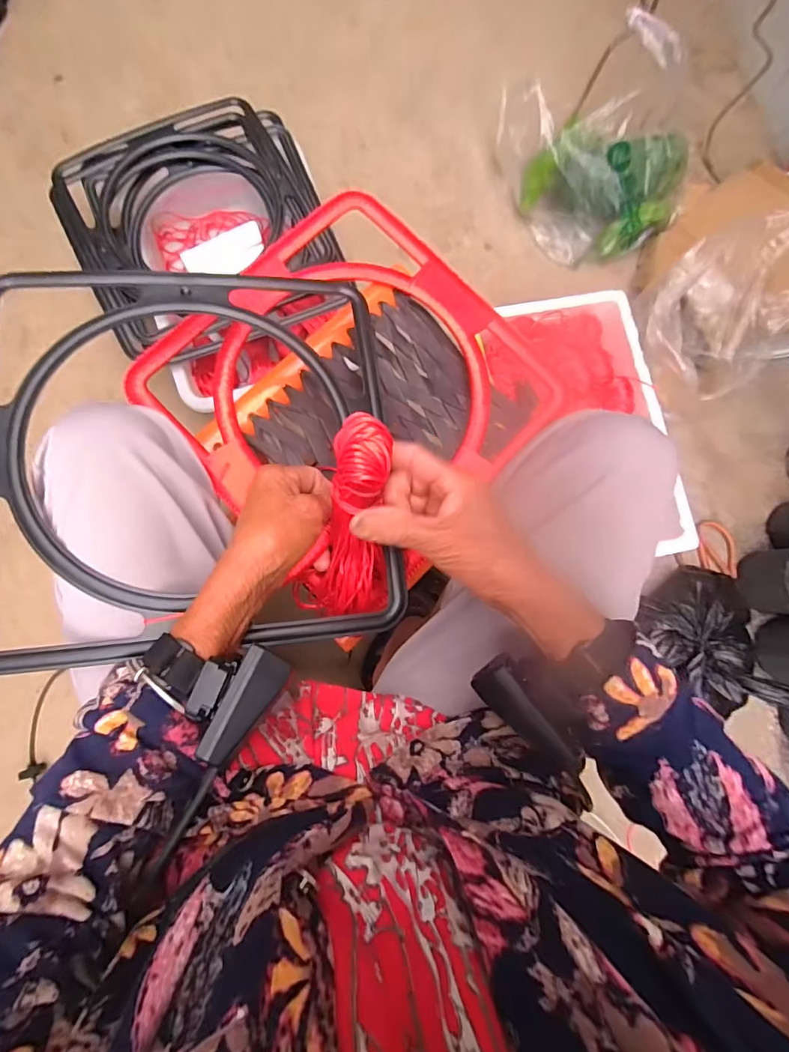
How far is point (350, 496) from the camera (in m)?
0.334
